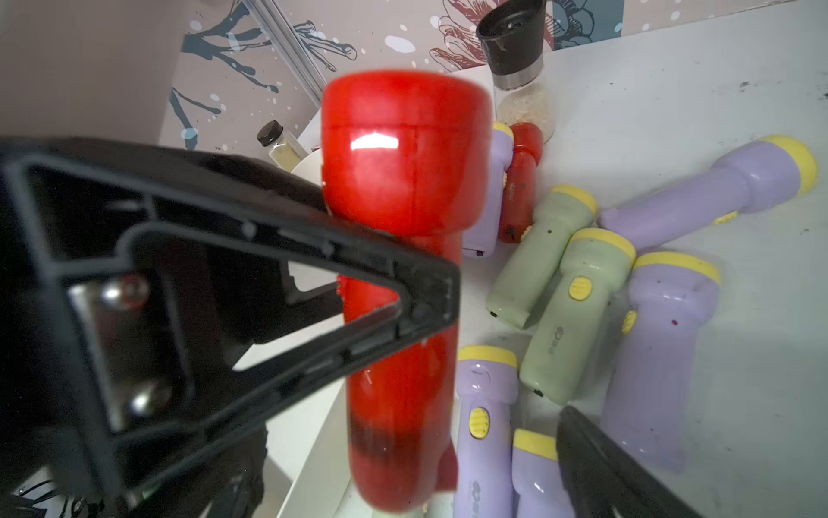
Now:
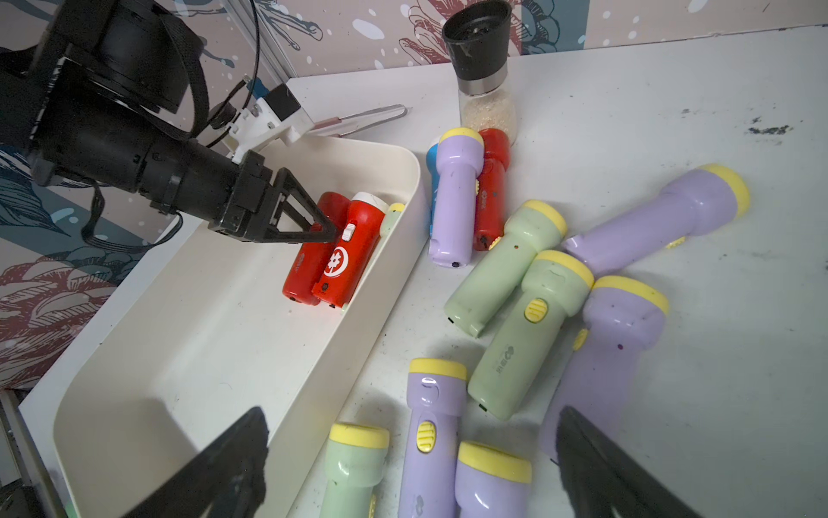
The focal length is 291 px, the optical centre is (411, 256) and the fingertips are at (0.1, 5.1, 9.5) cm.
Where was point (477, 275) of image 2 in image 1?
[512, 265]
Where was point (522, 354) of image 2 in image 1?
[572, 333]
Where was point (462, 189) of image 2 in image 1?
[490, 182]
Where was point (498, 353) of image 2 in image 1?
[547, 335]
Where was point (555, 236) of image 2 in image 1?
[587, 215]
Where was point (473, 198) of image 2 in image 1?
[501, 190]
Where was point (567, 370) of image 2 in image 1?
[620, 356]
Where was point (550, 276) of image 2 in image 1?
[589, 252]
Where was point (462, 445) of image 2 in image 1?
[517, 432]
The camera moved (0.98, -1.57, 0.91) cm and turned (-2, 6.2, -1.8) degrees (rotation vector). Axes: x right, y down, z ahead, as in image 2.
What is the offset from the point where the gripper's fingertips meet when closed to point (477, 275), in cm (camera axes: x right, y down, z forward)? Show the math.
In image 1: (512, 265)
Lens distortion: small
With the camera's turn undone = (512, 265) rotated by (2, -6.2, 1.8) degrees = (478, 257)
Parallax in y = 257 - 275 = -18 px
Pixels from centre = 257 - 256 = 1 px
Depth = (focal length × move down - pixels from centre × move ahead) / parallax = (291 × (-1.57) - 1 × 0.91) / (-18) = (-456.87 - 0.91) / (-18) = -457.78 / (-18) = 25.4 cm
Right of the camera = (x - centre x) × depth / focal length = (477 - 411) × 25.4 / 291 = 5.8 cm
Down from the camera = (y - centre y) × depth / focal length = (275 - 256) × 25.4 / 291 = 1.7 cm
From the fingertips = (right, down, depth) - fingertips = (5.8, 1.7, 25.4) - (0.1, 5.1, 9.5) = (5.7, -3.4, 15.9) cm
Would the fingertips close on that exact spot? no
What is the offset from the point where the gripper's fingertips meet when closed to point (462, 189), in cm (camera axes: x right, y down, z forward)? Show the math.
In image 1: (490, 182)
Lens distortion: small
With the camera's turn undone = (490, 182) rotated by (2, -6.2, 1.8) degrees = (460, 175)
Parallax in y = 175 - 189 = -14 px
Pixels from centre = 175 - 256 = -81 px
Depth = (focal length × move down - pixels from centre × move ahead) / parallax = (291 × (-1.57) - (-81) × 0.91) / (-14) = (-456.87 - (-73.71)) / (-14) = -383.16 / (-14) = 27.4 cm
Right of the camera ≈ 4.8 cm
Down from the camera ≈ -5.9 cm
From the fingertips = (right, down, depth) - fingertips = (4.8, -5.9, 27.4) - (0.1, 5.1, 9.5) = (4.7, -11.0, 17.9) cm
Would the fingertips close on that exact spot? no
